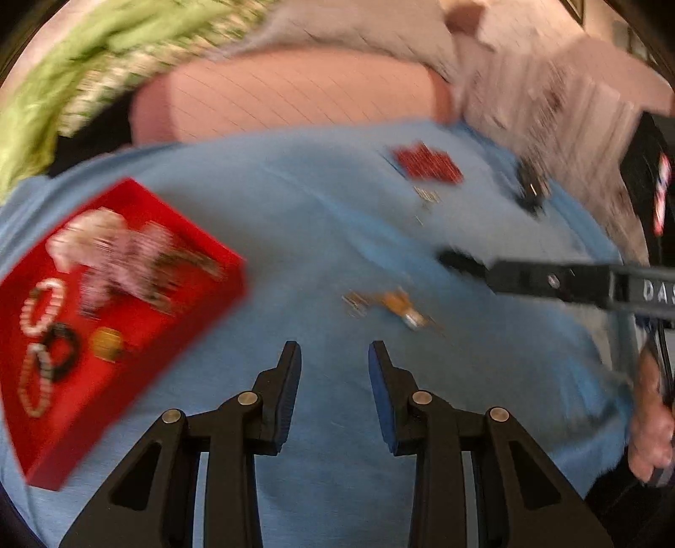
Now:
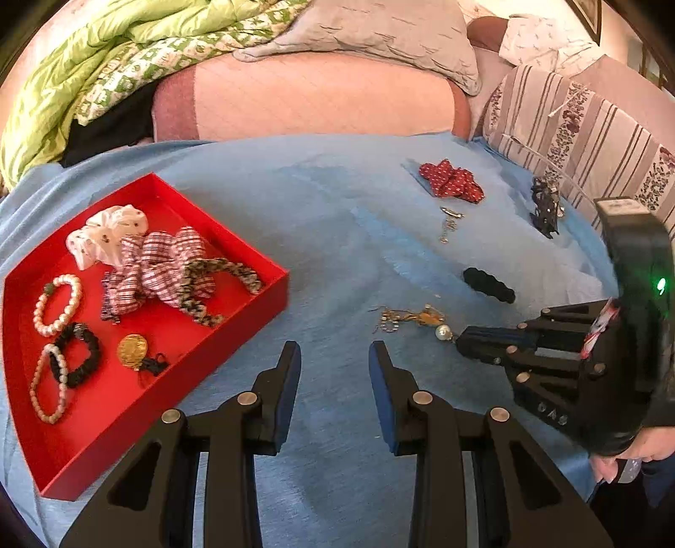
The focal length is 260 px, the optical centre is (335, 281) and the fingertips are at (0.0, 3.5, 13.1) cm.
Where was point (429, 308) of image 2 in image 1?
[398, 292]
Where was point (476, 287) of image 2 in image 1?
[451, 269]
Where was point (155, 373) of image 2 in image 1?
[125, 362]
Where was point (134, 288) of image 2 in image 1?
[109, 286]
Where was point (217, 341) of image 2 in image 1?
[179, 329]
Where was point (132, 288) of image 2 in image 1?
[107, 286]
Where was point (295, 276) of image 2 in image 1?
[254, 264]
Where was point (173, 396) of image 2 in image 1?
[140, 381]
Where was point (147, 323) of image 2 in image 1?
[120, 317]
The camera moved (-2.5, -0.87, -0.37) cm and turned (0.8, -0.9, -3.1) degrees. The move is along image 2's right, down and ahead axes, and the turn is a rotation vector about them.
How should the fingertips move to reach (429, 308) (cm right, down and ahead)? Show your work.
Match in image 1: (398, 292)
Lens distortion: too large to triangulate
Estimated depth ~ 20.0 cm
Right of the camera ~ 7.6 cm
Down from the camera ~ 2.1 cm
From the fingertips = (right, down, depth) - fingertips = (7.6, 2.1, 20.0) - (0.0, 3.5, 13.1) = (7.6, -1.4, 6.9) cm
Between the fingers? no
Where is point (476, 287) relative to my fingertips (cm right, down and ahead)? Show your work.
Match in image 1: (451, 269)
Lens distortion: too large to triangulate
Estimated depth ~ 19.8 cm
Right of the camera ~ 11.9 cm
Down from the camera ~ 0.4 cm
From the fingertips = (right, down, depth) - fingertips = (11.9, 0.4, 19.8) - (0.0, 3.5, 13.1) = (11.9, -3.1, 6.7) cm
Between the fingers? no
